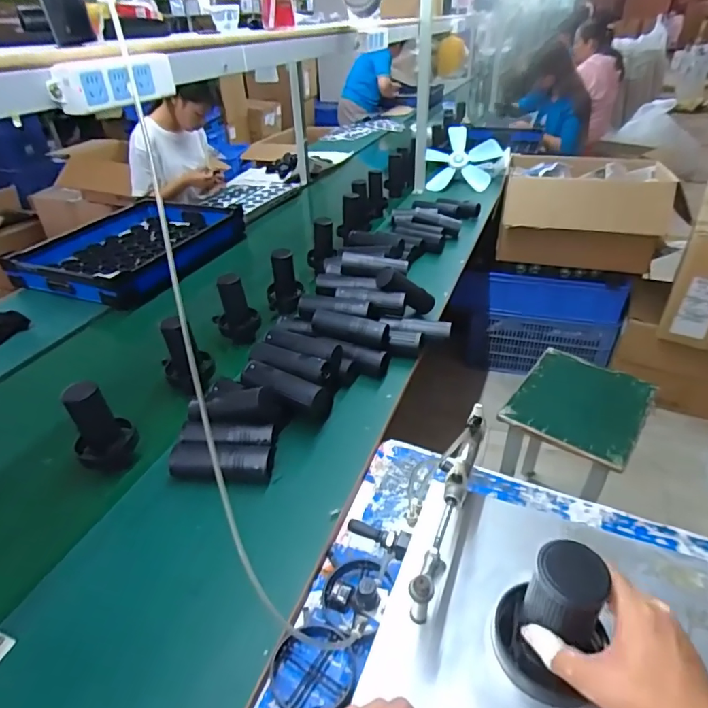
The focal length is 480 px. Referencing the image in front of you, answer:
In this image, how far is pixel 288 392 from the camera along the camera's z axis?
845mm

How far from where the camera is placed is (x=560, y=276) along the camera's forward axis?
76.83 inches

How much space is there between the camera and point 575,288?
6.400 ft

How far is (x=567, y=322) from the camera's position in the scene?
80.05 inches

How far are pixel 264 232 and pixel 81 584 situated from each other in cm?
149.7

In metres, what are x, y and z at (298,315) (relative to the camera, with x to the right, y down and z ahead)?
(-0.131, -0.090, 1.139)

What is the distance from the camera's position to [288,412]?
869mm

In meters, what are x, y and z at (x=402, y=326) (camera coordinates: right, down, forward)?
(0.110, -0.064, 1.099)

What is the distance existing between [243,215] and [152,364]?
0.973m

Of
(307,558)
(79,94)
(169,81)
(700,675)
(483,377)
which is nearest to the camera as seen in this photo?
(700,675)

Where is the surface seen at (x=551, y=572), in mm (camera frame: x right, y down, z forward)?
(158, 175, 387)

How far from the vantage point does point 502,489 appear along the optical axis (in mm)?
796

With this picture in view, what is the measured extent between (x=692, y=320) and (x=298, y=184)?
165.2 centimetres

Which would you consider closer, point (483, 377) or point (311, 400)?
point (311, 400)

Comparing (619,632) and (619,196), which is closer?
(619,632)

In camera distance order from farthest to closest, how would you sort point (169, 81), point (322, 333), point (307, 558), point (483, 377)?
point (483, 377), point (322, 333), point (307, 558), point (169, 81)

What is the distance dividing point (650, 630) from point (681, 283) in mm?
1593

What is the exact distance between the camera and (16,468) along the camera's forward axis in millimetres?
822

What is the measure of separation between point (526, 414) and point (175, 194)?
1.735 meters

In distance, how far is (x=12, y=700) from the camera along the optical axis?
1.866 ft

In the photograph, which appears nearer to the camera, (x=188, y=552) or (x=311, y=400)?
(x=188, y=552)

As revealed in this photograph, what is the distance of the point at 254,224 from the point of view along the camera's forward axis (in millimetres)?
1857

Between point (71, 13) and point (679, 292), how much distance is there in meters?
1.791
